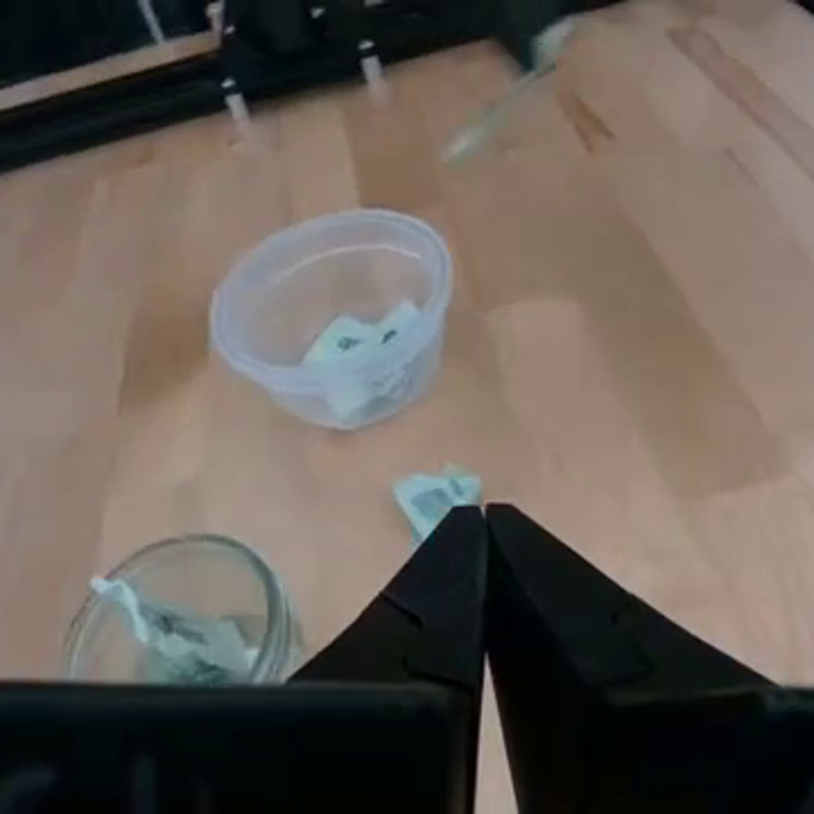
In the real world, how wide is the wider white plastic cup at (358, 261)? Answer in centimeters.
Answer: About 9.9cm across.
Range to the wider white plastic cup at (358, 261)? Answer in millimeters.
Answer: Somewhere near 349mm.
